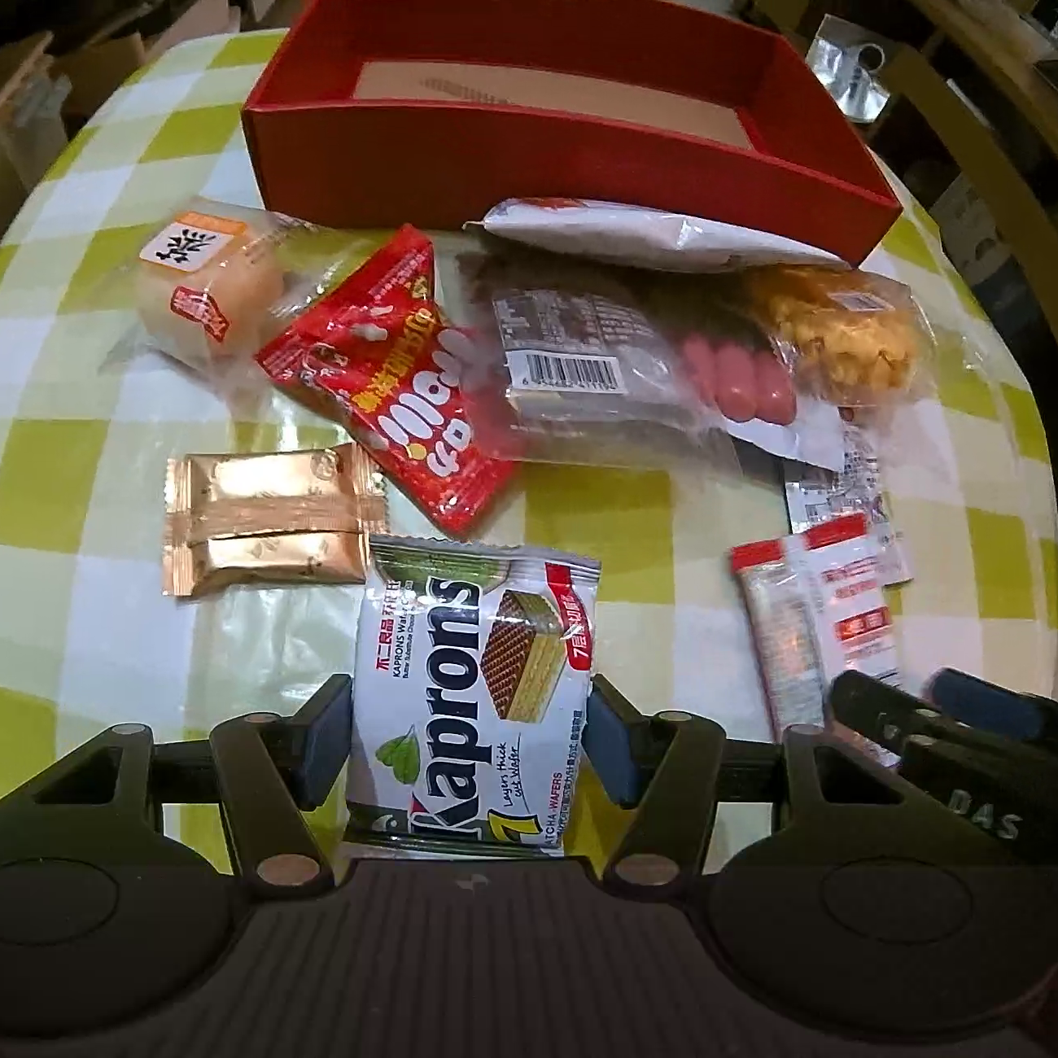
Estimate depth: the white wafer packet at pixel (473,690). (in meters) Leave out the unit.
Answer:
0.139
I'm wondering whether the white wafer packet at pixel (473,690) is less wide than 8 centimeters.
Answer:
Yep
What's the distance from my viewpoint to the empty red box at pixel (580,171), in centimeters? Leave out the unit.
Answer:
20.8
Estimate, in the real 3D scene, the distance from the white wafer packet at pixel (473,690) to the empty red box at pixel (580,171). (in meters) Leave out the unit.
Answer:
0.203
